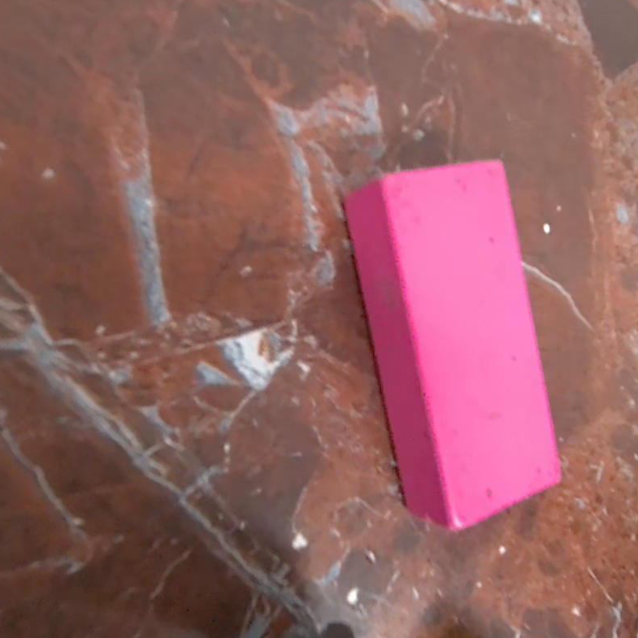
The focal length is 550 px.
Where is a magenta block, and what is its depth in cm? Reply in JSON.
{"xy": [433, 229], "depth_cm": 9.6}
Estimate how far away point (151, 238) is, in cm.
9.1
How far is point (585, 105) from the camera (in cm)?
13.7
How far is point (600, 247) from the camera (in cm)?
13.7
